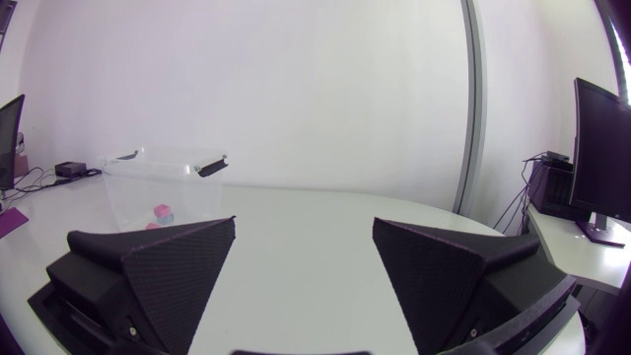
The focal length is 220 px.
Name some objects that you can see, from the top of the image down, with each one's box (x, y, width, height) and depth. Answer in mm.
1. clear plastic storage box: [101, 147, 125, 84]; 328 mm
2. pink cube: [154, 204, 18, 14]; 345 mm

